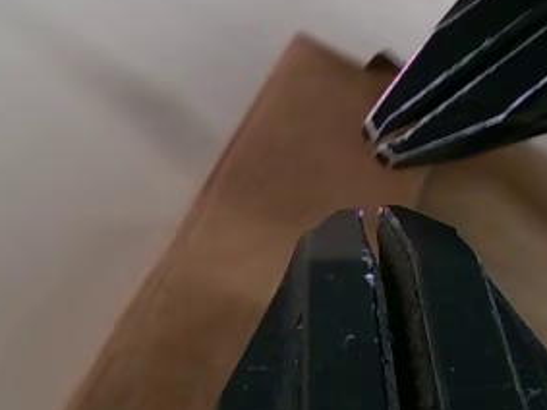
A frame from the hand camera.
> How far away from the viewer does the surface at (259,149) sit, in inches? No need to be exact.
5 inches
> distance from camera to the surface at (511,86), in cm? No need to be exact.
10 centimetres
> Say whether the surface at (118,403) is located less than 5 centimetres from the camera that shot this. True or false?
false
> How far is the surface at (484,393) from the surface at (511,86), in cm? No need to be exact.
5 centimetres
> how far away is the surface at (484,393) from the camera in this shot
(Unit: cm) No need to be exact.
6 centimetres
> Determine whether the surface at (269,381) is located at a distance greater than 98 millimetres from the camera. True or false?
false
